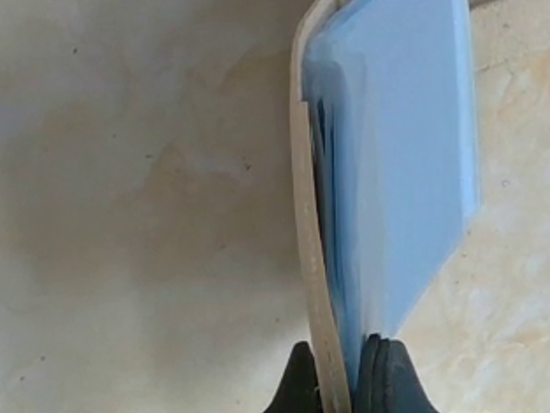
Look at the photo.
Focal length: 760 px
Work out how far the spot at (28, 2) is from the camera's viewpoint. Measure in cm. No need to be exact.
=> 16 cm
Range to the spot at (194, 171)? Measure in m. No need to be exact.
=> 0.19 m
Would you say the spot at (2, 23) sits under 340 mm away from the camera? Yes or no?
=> yes
